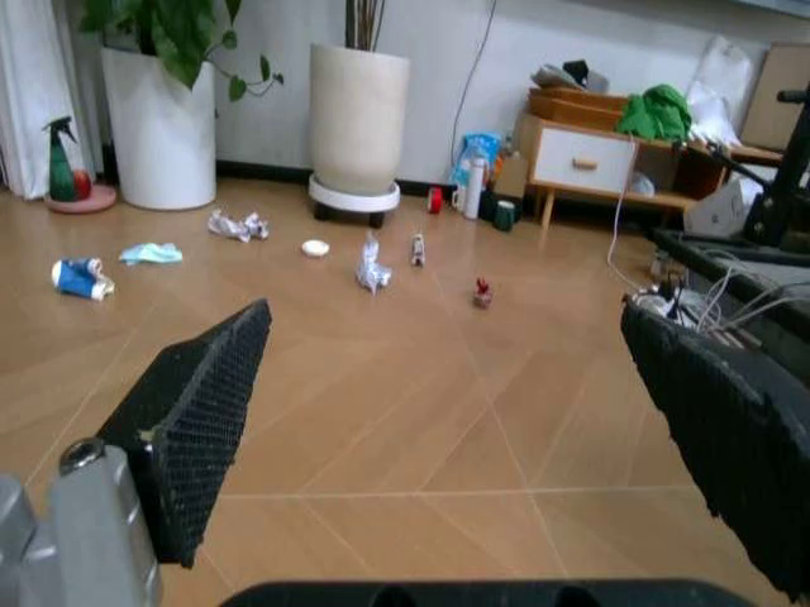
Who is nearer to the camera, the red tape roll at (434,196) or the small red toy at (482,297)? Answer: Of the red tape roll at (434,196) and the small red toy at (482,297), the one in front from the camera's view is the small red toy.
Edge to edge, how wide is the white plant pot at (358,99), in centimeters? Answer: Measured across, the white plant pot at (358,99) comes to 35 centimetres.
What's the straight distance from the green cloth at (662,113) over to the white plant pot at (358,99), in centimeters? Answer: The estimated distance from the white plant pot at (358,99) to the green cloth at (662,113) is 147 centimetres.
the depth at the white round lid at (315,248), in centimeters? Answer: From where the picture was taken, the white round lid at (315,248) is about 135 centimetres away.
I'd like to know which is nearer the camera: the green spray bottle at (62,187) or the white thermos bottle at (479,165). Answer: In the depth comparison of the green spray bottle at (62,187) and the white thermos bottle at (479,165), the closer one is the green spray bottle.
